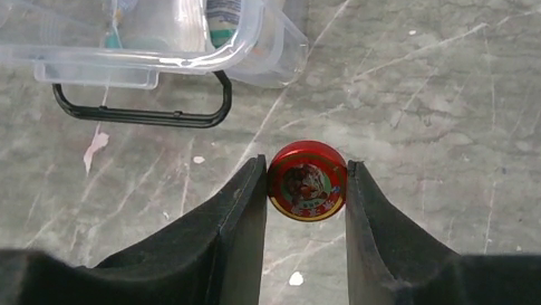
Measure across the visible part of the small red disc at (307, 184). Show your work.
Real size ≈ 2.6 cm
Edge pixels: (307, 141), (307, 220)
Size in pixels = 220 - 141 = 79 px
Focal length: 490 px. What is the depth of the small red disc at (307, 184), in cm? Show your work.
Depth = focal length * real size / size in pixels = 490 * 2.6 / 79 = 16.1 cm
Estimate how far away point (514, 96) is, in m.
0.31
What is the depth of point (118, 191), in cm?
35.3
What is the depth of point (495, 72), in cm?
31.0
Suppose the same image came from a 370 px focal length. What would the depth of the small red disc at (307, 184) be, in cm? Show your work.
Depth = focal length * real size / size in pixels = 370 * 2.6 / 79 = 12.2 cm
